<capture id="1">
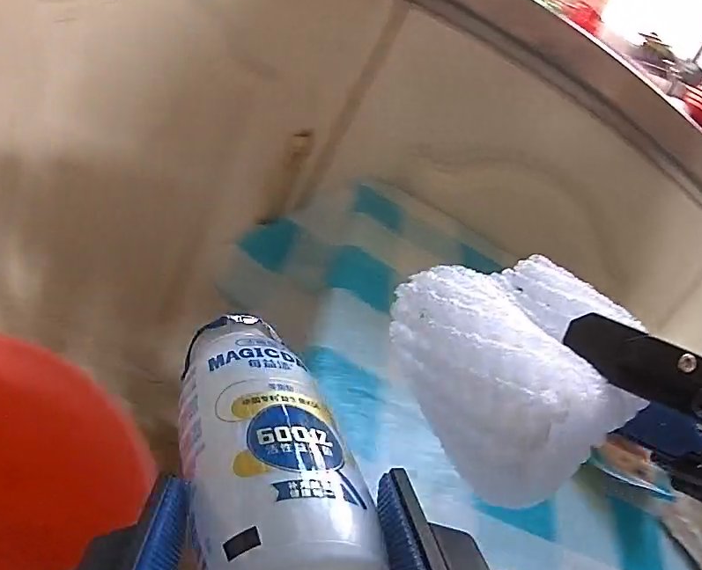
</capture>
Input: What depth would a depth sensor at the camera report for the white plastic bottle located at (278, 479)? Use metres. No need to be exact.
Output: 0.10
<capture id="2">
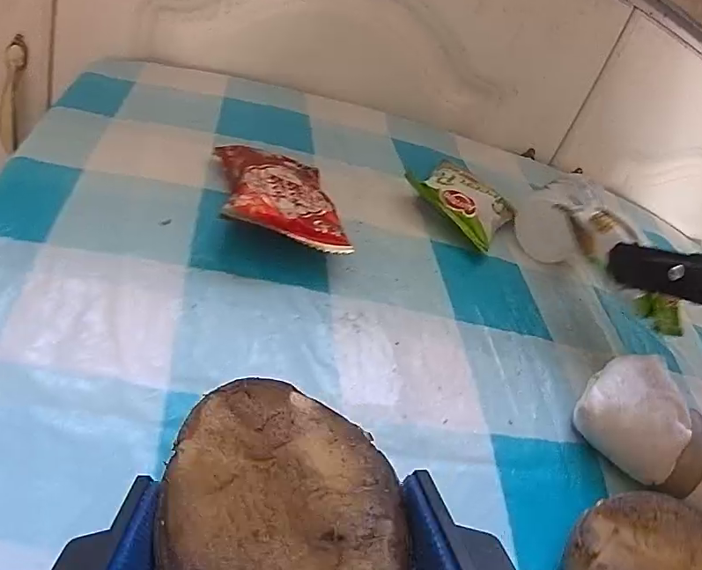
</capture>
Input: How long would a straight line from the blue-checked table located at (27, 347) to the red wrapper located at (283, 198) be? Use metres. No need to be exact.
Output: 0.12
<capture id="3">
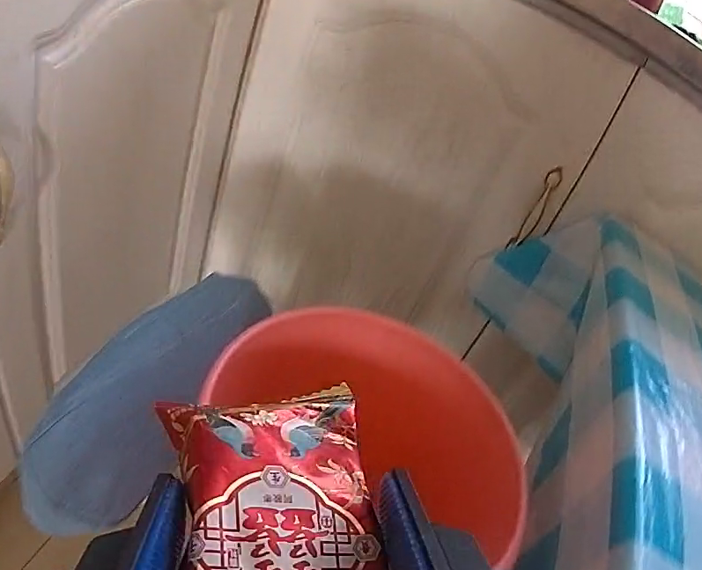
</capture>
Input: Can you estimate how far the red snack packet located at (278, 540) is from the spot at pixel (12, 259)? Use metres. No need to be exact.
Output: 0.44
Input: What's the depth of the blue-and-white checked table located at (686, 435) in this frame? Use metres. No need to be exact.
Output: 0.29
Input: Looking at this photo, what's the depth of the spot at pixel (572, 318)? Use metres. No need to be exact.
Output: 0.58
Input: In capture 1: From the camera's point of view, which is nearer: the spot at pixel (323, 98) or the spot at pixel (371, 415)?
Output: spot at pixel (371, 415)
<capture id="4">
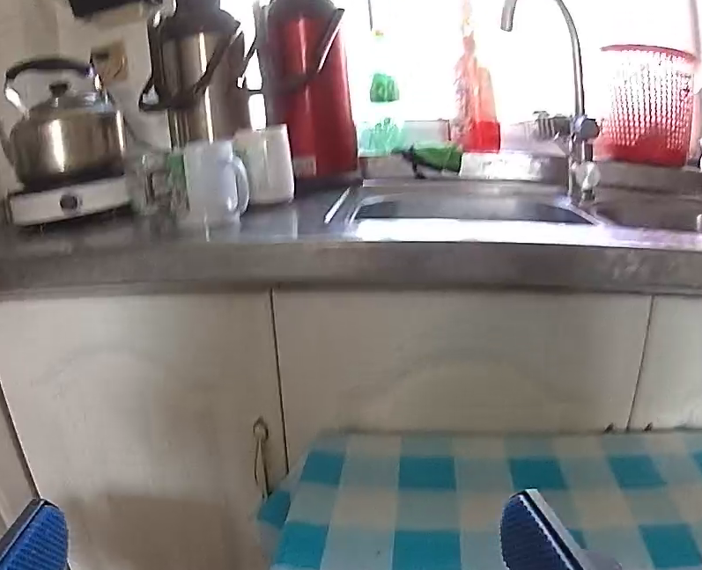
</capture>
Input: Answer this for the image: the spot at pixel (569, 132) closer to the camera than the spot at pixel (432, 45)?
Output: yes
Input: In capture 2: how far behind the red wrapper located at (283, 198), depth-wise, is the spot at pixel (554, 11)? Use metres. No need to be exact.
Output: 0.12
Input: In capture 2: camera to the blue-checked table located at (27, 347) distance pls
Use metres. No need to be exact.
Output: 0.14
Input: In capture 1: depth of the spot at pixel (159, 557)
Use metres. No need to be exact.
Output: 0.08
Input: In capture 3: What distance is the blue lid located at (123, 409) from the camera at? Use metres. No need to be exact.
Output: 0.32
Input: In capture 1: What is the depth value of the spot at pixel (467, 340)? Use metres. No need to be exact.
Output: 0.14
